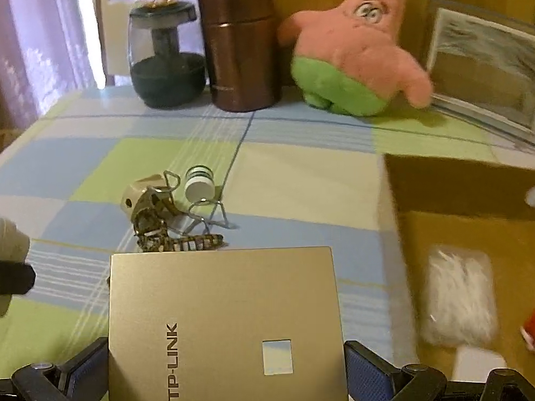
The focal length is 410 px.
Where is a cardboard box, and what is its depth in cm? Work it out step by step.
Pixel: (201, 378)
Opposite edges: (109, 361), (343, 354)
Size in the image = √((343 - 109)² + (361 - 354)²) = 234 px
True size ≈ 7.7 cm
Depth = focal length · true size / size in the image = 410 · 7.7 / 234 = 13.5 cm
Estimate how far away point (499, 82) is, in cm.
44.9
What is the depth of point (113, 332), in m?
0.13
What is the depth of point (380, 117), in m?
0.53
